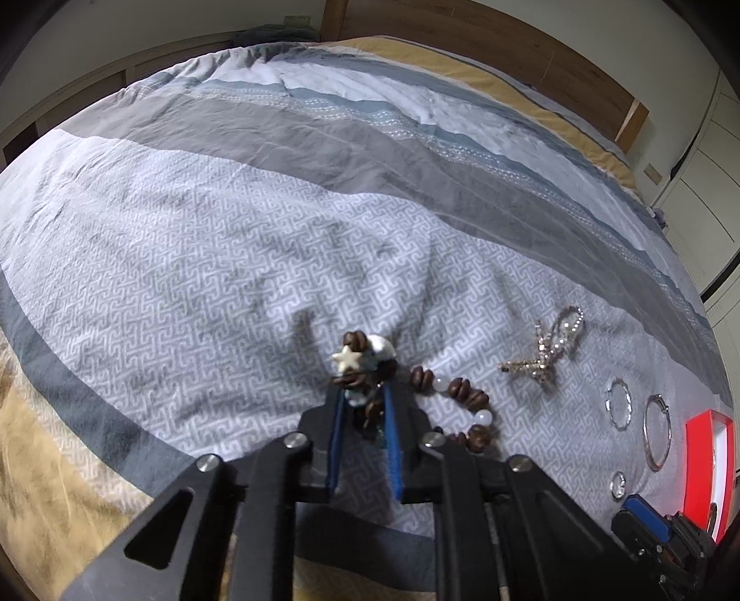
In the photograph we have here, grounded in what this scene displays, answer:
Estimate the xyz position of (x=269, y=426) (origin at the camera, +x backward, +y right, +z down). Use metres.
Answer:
(-0.092, -0.036, 0.045)

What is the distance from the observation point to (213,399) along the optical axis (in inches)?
3.62

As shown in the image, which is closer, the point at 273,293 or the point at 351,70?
the point at 273,293

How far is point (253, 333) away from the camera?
111 millimetres

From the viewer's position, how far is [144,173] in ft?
0.522

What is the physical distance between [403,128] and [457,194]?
0.143m

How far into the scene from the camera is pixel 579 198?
36.0 cm

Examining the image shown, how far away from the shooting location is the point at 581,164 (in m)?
0.576

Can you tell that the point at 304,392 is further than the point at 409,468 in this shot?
Yes

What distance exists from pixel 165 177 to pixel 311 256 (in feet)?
0.465

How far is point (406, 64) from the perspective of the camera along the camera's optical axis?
77.8 centimetres

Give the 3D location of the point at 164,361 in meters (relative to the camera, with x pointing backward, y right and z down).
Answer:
(-0.094, -0.084, 0.024)

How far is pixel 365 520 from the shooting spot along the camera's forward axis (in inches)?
3.12

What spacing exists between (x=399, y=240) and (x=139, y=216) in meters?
0.167

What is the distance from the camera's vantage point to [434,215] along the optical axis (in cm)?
17.7

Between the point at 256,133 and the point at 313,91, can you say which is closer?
the point at 256,133

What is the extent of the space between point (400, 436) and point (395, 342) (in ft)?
0.161
